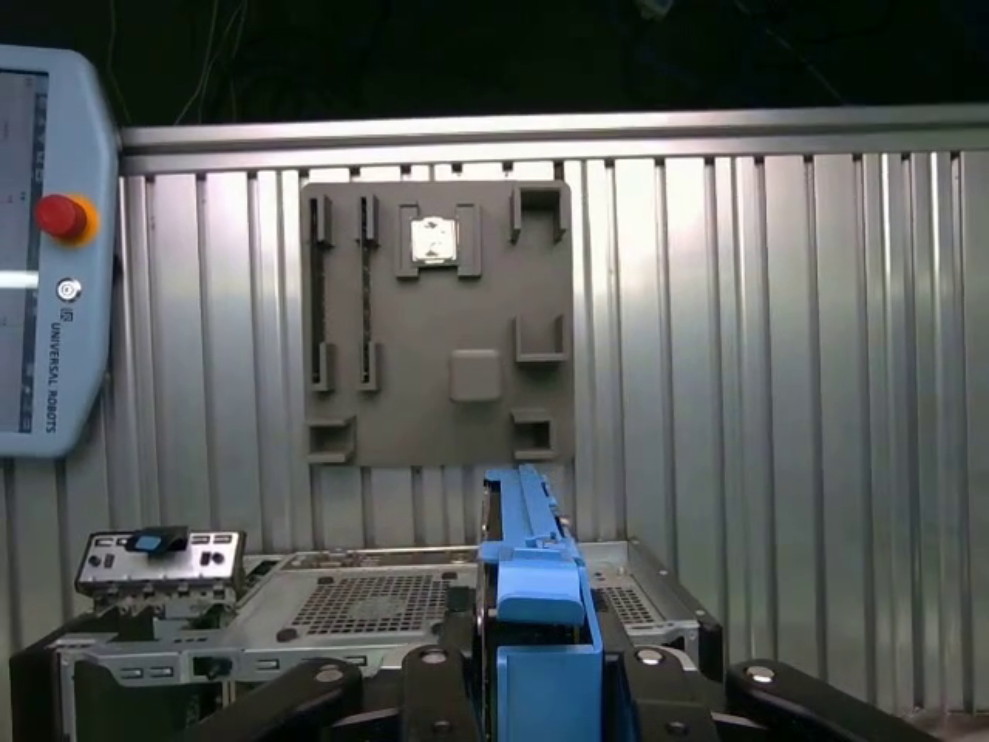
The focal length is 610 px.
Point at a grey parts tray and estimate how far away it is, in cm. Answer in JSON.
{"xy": [438, 286], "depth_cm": 46.8}
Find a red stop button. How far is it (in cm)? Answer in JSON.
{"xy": [59, 215], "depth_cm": 41.7}
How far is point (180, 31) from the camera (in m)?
1.31
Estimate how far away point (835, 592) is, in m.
0.49
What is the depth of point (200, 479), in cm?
47.8
